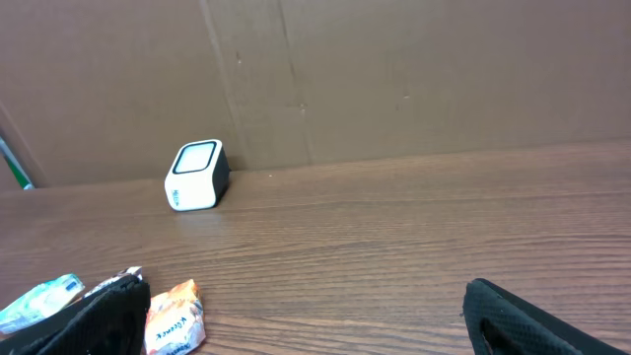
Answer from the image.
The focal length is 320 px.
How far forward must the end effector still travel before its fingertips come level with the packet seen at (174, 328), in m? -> 0.136
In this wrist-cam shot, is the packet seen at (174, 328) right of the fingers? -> nope
